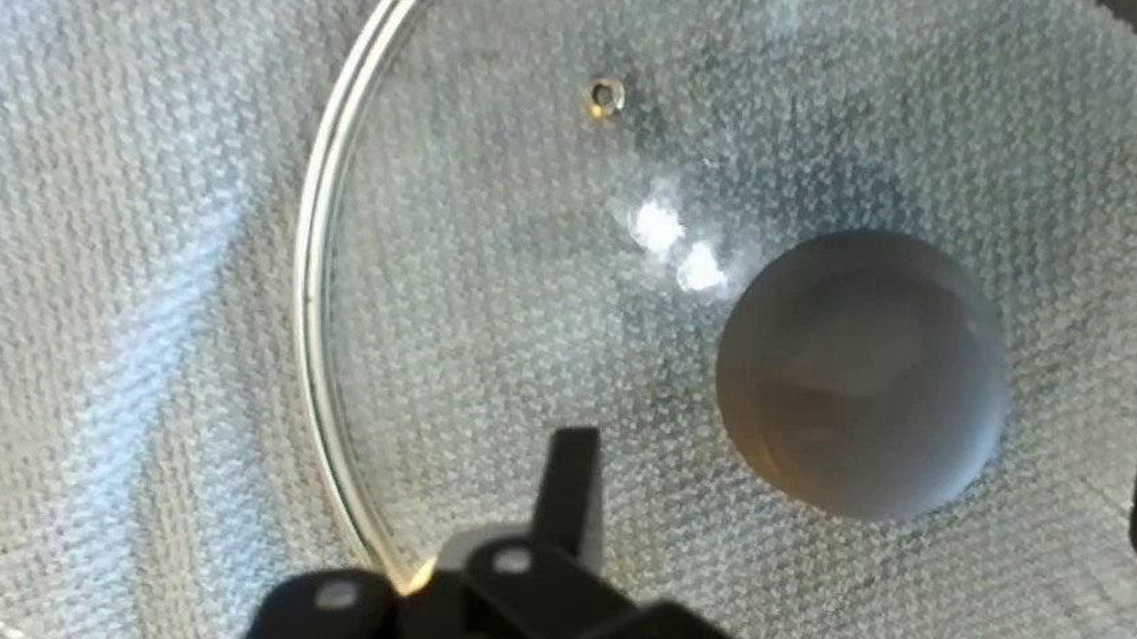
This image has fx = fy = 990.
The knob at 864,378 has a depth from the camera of 19 centimeters.
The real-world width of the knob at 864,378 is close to 6 centimeters.
